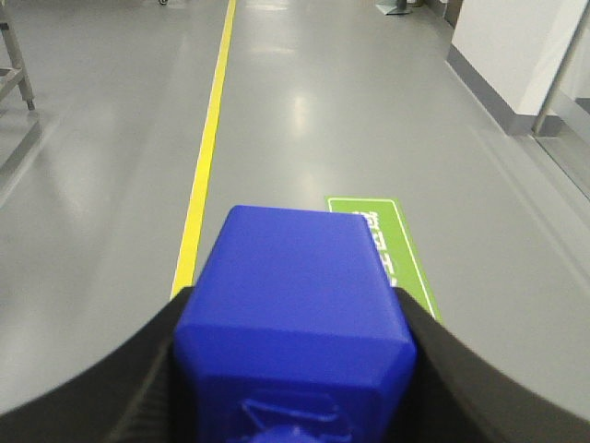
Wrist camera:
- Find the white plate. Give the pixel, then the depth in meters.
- The camera can't see the white plate from here.
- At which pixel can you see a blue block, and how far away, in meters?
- x=300, y=287, 0.10 metres
